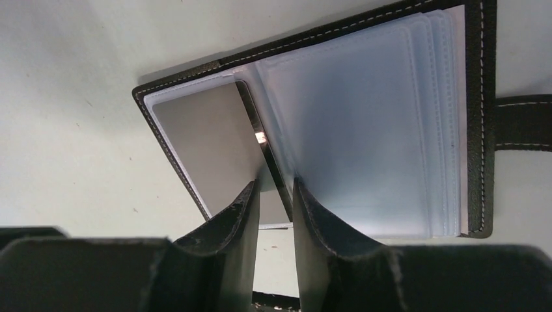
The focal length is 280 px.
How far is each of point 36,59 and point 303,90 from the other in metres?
0.17

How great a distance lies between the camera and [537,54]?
92 millimetres

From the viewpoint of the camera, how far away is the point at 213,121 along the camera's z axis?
141 mm

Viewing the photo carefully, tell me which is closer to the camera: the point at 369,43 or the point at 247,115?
the point at 369,43

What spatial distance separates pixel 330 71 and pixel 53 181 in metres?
0.26

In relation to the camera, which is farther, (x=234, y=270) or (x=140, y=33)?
(x=140, y=33)

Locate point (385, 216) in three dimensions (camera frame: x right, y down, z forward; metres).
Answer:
(0.053, 0.030, 0.140)

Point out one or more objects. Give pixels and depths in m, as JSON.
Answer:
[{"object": "black stitched case", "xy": [478, 65], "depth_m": 0.096}, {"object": "grey credit card", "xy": [202, 143], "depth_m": 0.150}]

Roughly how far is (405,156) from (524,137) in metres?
0.04

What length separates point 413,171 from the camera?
124 mm

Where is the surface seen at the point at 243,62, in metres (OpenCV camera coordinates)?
(-0.016, -0.041, 0.123)

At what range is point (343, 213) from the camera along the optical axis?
14.7cm

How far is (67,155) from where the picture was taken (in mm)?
215

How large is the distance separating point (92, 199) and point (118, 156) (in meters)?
0.07

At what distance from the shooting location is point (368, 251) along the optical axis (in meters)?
0.06

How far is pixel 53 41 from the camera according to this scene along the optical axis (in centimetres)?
15.8

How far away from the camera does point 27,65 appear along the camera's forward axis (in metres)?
0.18
